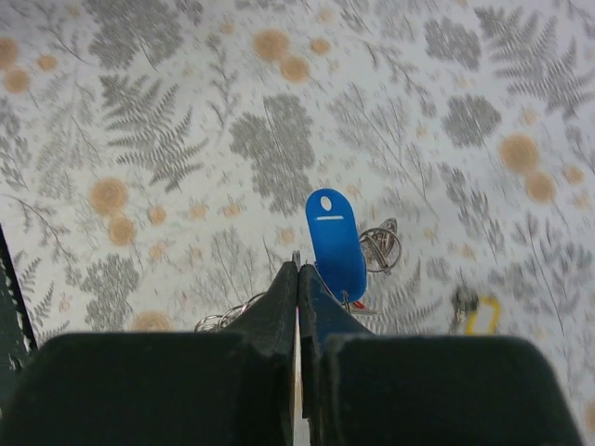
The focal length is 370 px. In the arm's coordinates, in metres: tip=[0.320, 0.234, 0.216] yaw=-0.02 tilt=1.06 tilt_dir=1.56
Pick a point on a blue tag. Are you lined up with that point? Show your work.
Blue tag: at (329, 213)
Where the gripper would land, going straight down: (306, 285)
Error right in the picture ≈ 0.013 m
Error up in the picture ≈ 0.023 m
Picture right, in the arm's axes = (cos(yaw), sin(yaw)) = (cos(-0.02), sin(-0.02)) = (1.000, -0.020)
Picture up, in the arm's axes = (-sin(yaw), cos(yaw)) = (0.020, 1.000)
Move = error right × picture right + error up × picture up = 0.013 × (1.000, -0.020) + 0.023 × (0.020, 1.000) = (0.013, 0.023) m
New position = tip + move = (0.320, 0.234) + (0.013, 0.023) = (0.333, 0.257) m
Length of the move = √(0.013² + 0.023²) = 0.026 m
Lined up (within 0.02 m)? 0.026 ≥ 0.02, so no
